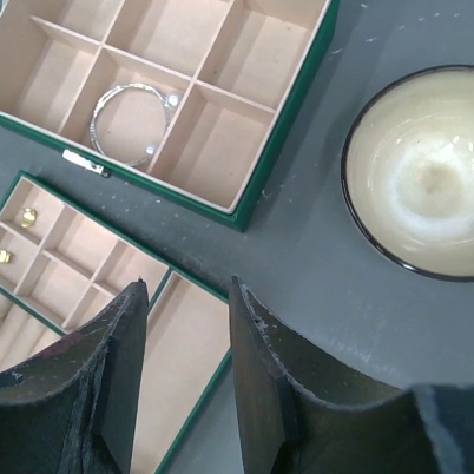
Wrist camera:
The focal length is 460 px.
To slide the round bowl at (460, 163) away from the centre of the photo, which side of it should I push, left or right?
Left.
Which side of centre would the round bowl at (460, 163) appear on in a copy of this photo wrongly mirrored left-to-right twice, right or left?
Right.
